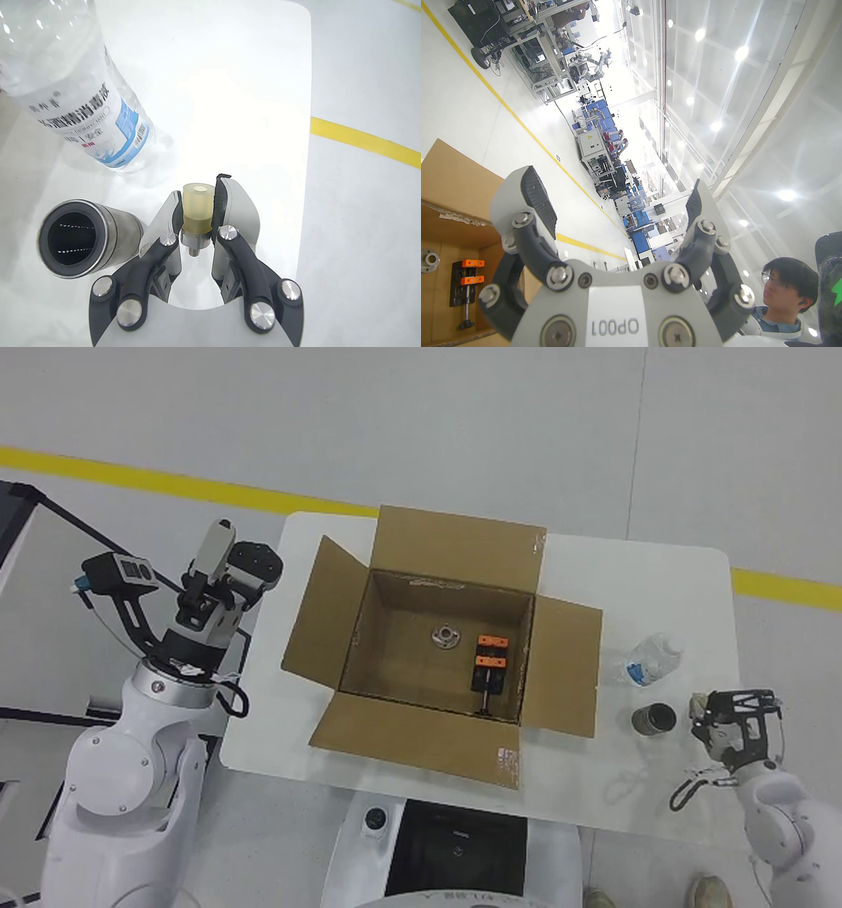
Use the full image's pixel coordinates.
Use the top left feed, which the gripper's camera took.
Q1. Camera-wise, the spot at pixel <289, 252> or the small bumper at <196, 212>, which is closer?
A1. the small bumper at <196, 212>

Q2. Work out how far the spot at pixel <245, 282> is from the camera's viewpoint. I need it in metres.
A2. 0.065 metres

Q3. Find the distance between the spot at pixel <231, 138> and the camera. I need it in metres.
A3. 0.213 metres

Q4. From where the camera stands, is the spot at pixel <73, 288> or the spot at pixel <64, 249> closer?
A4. the spot at pixel <64, 249>

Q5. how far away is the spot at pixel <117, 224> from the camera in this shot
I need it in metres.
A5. 0.127 metres

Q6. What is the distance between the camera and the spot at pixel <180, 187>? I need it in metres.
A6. 0.191 metres

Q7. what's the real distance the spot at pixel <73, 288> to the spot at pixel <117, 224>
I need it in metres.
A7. 0.102 metres

